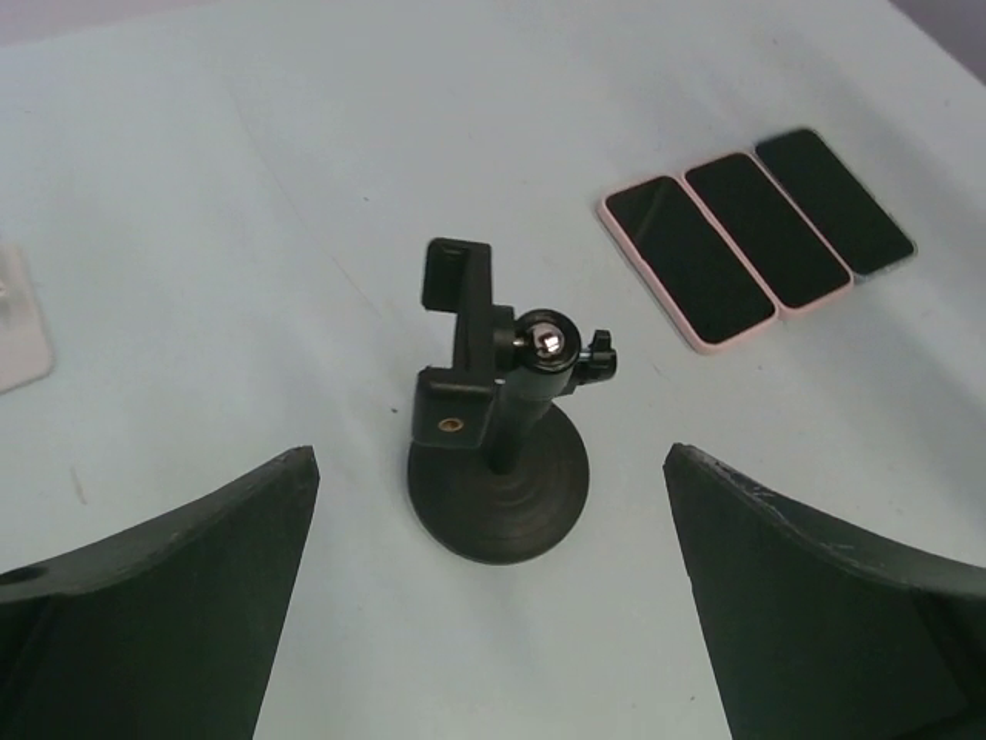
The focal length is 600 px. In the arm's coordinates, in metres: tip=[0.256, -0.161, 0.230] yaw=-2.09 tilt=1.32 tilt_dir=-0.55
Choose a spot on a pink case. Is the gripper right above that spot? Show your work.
Pink case: at (652, 281)
Spot straight below the gripper: (457, 567)
Error right in the picture ~ 0.140 m
Error up in the picture ~ 0.205 m
Picture right, in the arm's axes = (cos(yaw), sin(yaw)) = (cos(-2.09), sin(-2.09)) = (-0.496, -0.868)
Picture up, in the arm's axes = (-sin(yaw), cos(yaw)) = (0.868, -0.496)
Move = error right * picture right + error up * picture up = 0.140 * (-0.496, -0.868) + 0.205 * (0.868, -0.496) = (0.108, -0.223) m
Target = tip + move = (0.256, -0.161) + (0.108, -0.223) = (0.364, -0.384) m
Distance to move = sqrt(0.108**2 + (-0.223)**2) = 0.248 m
Lined up (within 0.02 m)? 0.248 >= 0.02, so no
